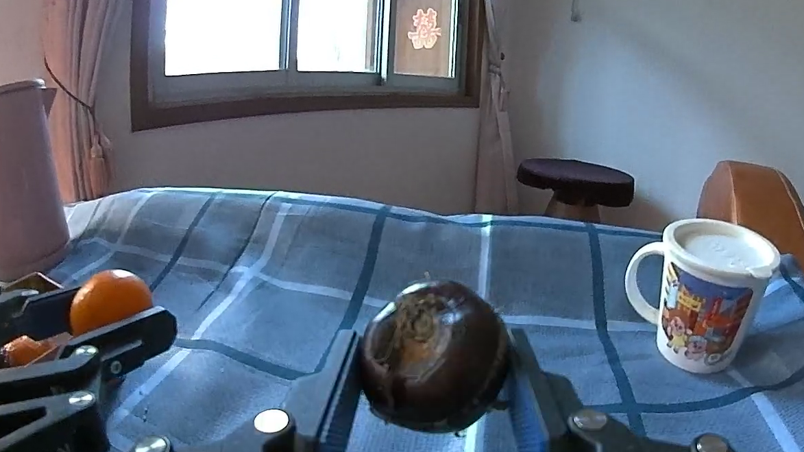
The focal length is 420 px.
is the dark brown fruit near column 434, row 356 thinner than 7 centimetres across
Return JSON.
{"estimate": true}
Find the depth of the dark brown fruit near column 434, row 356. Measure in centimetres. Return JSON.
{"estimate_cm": 9.8}
